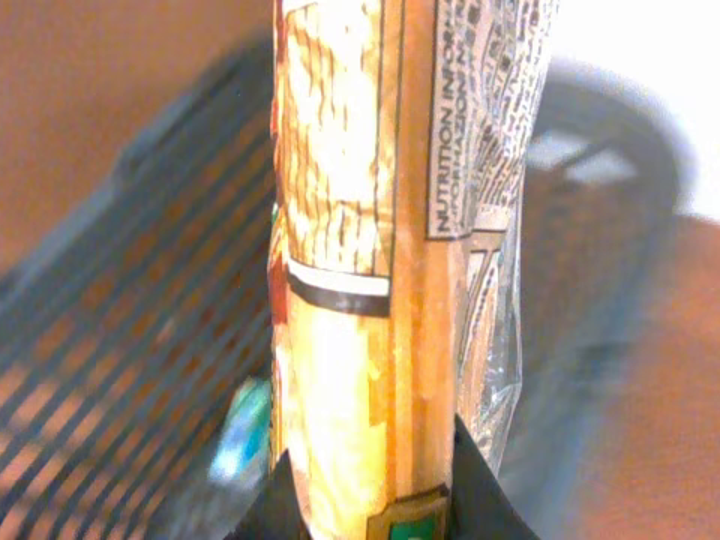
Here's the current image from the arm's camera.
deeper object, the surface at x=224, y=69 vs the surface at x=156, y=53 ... surface at x=156, y=53
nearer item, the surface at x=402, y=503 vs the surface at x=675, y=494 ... surface at x=402, y=503
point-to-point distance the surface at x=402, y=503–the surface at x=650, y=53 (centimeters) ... 52.2
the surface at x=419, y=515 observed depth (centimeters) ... 6.1
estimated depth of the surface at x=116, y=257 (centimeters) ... 30.5
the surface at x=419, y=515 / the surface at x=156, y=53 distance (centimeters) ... 46.2
